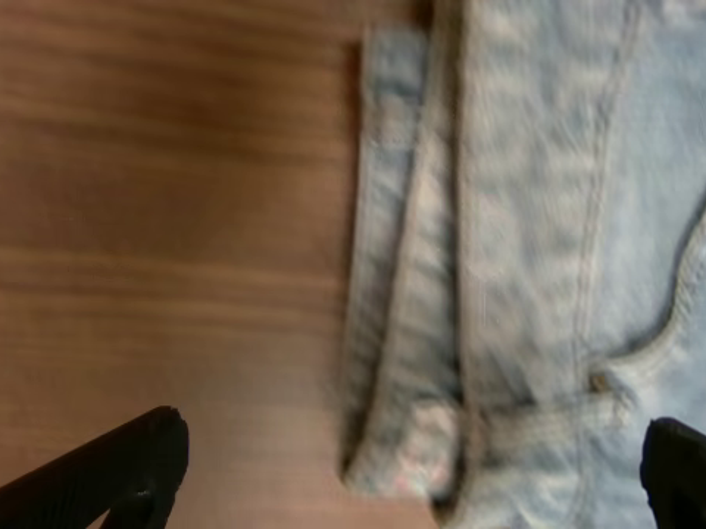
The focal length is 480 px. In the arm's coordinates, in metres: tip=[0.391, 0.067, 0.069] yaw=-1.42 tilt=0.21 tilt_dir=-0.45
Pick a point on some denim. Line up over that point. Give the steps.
Denim: at (659, 254)
Where the gripper would land: (396, 340)
Gap right in the picture: about 0.085 m
Gap up in the picture: about 0.021 m
Picture right, in the arm's axes = (cos(yaw), sin(yaw)) = (cos(-1.42), sin(-1.42)) = (0.150, -0.989)
Picture up, in the arm's axes = (-sin(yaw), cos(yaw)) = (0.989, 0.150)
Move = gap right * picture right + gap up * picture up = 0.085 * (0.150, -0.989) + 0.021 * (0.989, 0.150) = (0.034, -0.081) m
Target = tip + move = (0.391, 0.067) + (0.034, -0.081) = (0.425, -0.014) m
Distance to move = sqrt(0.034^2 + (-0.081)^2) = 0.088 m
Lined up to begin with (within 0.02 m)? 0.088 >= 0.02, so no
